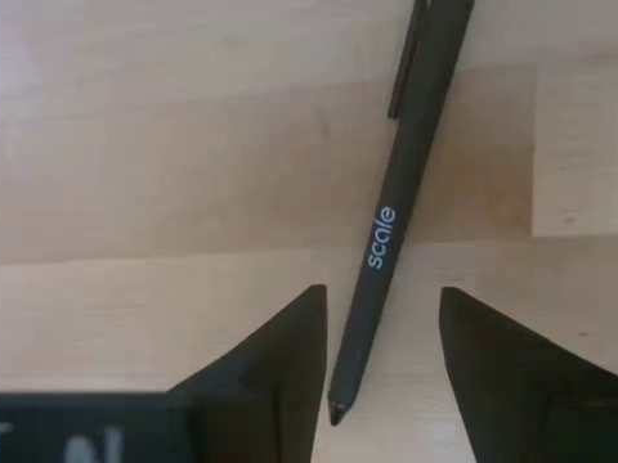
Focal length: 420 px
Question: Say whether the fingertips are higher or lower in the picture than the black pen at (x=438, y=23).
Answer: The fingertips are lower in the picture.

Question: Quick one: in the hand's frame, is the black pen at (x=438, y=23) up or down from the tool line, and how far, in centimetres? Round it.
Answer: The gripper should go 7 cm up.

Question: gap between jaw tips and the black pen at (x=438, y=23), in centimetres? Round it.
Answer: Around 7 cm, I'd say.

